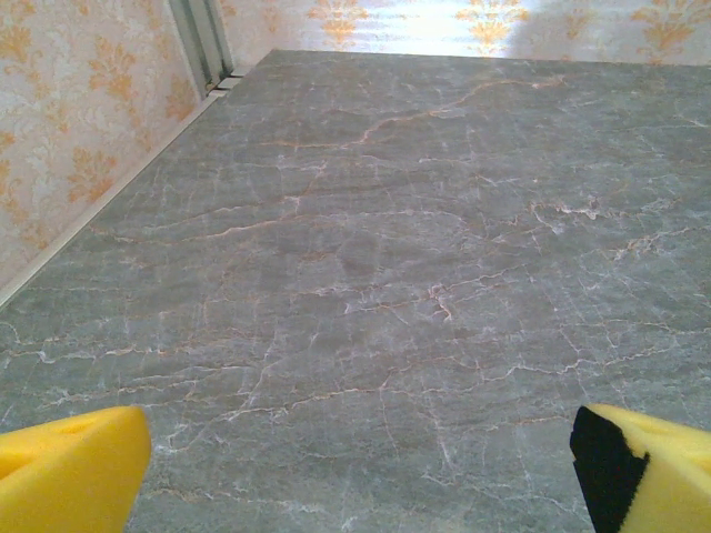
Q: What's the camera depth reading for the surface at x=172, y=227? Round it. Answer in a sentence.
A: Seen from the camera, the surface at x=172, y=227 lies at a depth of 27 centimetres.
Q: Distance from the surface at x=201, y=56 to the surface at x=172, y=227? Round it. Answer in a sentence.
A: The vector from the surface at x=172, y=227 to the surface at x=201, y=56 has a length of 28 centimetres.
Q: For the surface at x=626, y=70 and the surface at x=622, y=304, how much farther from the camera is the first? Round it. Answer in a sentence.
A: Measured from the camera, the surface at x=626, y=70 sits behind the surface at x=622, y=304 by 16 centimetres.
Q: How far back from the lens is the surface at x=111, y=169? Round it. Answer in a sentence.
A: The z-distance from the camera to the surface at x=111, y=169 is 38 centimetres.
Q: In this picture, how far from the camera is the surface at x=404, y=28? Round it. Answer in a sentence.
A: The distance between the lens and the surface at x=404, y=28 is 41 centimetres.
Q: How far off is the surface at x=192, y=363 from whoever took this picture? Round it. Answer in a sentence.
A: In camera coordinates, the surface at x=192, y=363 has a depth of 20 centimetres.
